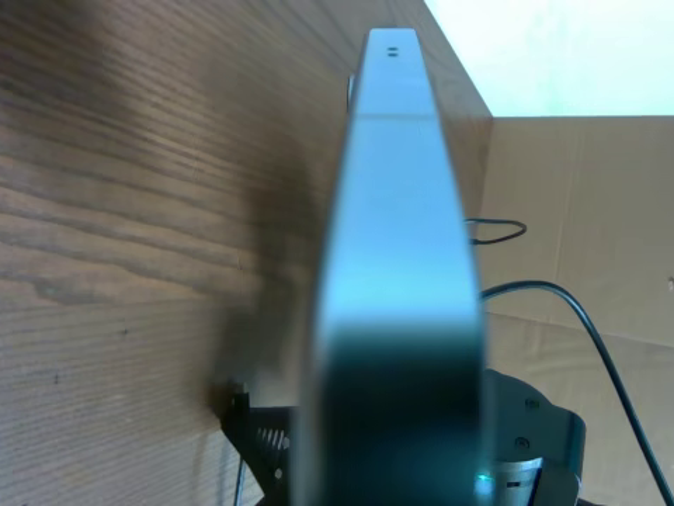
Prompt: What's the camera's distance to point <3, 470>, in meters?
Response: 0.217 meters

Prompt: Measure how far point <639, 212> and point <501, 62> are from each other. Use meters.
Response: 0.372 meters

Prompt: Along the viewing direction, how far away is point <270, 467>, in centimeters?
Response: 30.1 centimeters

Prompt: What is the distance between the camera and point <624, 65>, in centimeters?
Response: 63.8 centimeters

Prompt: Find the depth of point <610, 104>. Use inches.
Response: 30.6 inches

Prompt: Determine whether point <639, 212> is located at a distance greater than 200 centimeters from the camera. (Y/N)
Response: N

